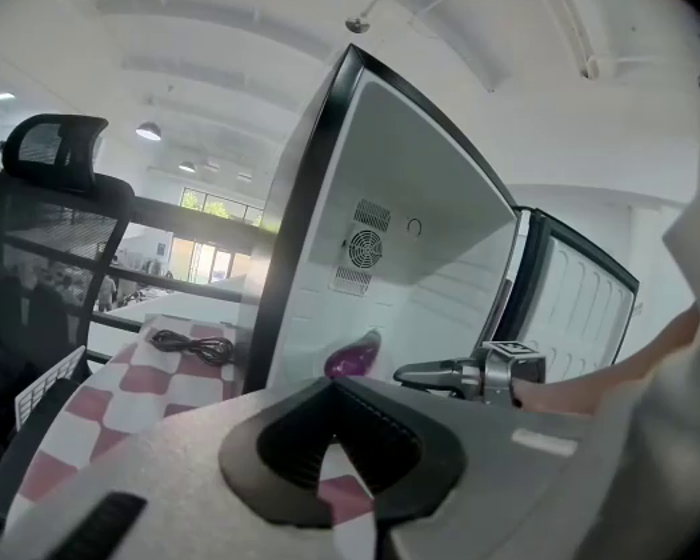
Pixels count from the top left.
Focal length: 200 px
### From the viewpoint of this shot, is the eggplant @ [354, 356] under 100mm away?
a) Yes b) No
b

### At what distance from the camera does the surface at [466, 212] appear?
a) 394mm b) 252mm
a

### please estimate depth for the surface at [395, 199]
a) 640mm b) 1431mm c) 428mm d) 957mm
c

